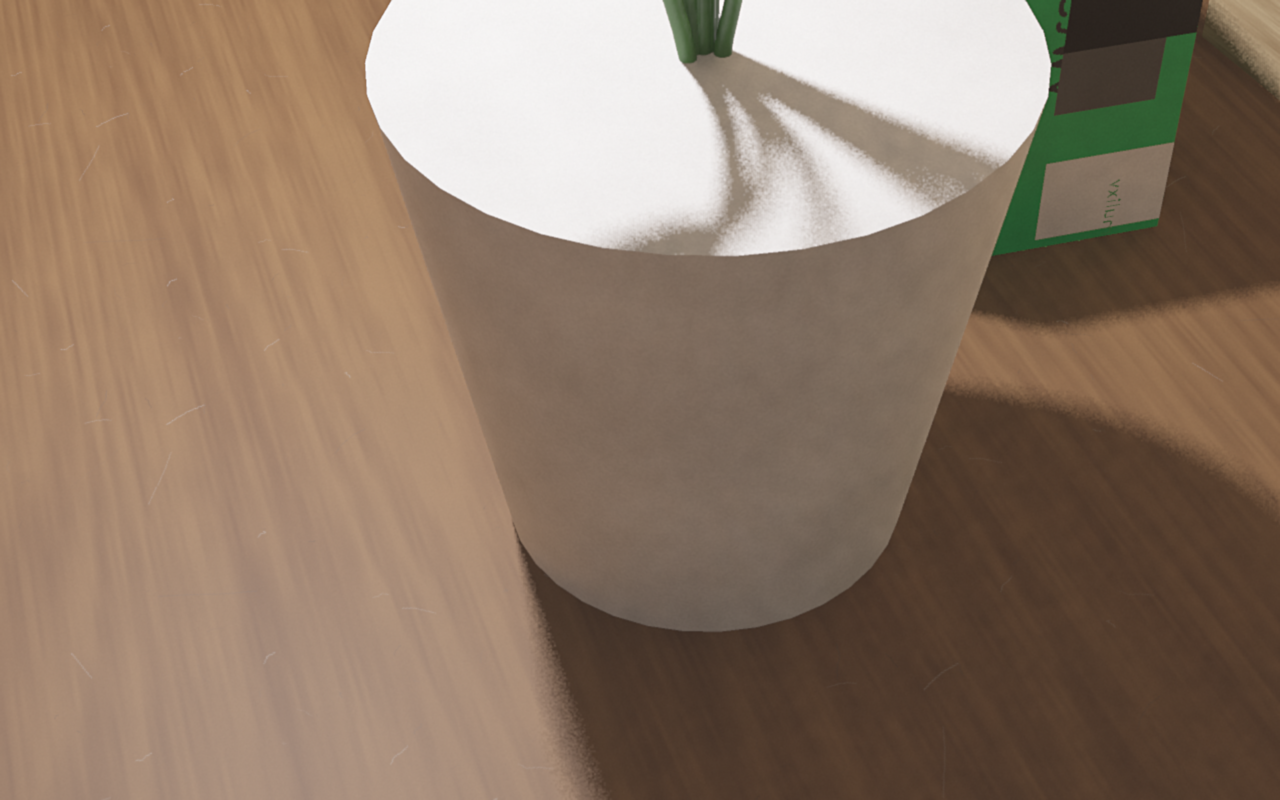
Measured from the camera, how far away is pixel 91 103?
2.044ft

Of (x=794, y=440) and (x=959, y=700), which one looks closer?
(x=794, y=440)

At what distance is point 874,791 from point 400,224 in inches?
9.53

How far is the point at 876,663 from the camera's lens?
17.37 inches

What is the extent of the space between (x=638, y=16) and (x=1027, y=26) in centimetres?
8.3

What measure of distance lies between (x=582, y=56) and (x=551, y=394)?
71mm

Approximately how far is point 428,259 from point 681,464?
69 mm

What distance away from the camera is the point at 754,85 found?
38.9 centimetres

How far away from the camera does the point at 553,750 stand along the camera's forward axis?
424mm

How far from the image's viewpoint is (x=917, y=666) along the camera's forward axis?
0.440 m

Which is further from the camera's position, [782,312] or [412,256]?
[412,256]

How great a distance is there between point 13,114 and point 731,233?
1.154 feet

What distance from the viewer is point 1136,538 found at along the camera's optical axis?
1.539ft

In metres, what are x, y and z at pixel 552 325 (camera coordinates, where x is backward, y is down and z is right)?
(-0.375, -0.015, -0.017)

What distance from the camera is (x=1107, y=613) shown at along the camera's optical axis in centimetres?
45.1

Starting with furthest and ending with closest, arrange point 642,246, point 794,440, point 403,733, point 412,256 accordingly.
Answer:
point 412,256 → point 403,733 → point 794,440 → point 642,246

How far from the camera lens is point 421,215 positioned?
1.263 ft

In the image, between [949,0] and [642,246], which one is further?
[949,0]

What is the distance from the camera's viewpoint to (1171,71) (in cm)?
52.4

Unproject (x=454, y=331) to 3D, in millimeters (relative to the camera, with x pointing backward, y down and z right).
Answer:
(-415, -15, -40)

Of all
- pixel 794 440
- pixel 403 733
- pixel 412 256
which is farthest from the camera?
pixel 412 256

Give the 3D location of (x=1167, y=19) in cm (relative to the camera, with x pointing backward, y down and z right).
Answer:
(-51.2, -10.2, 14.2)

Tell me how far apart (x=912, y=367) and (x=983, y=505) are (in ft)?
0.303
